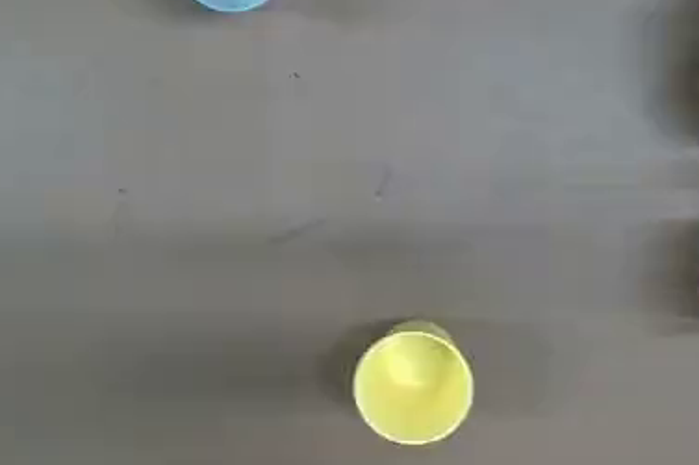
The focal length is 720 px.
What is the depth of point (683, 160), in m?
0.52
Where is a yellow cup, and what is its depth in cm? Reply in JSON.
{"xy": [414, 382], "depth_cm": 48.1}
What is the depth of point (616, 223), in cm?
52.4
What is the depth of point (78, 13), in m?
0.50
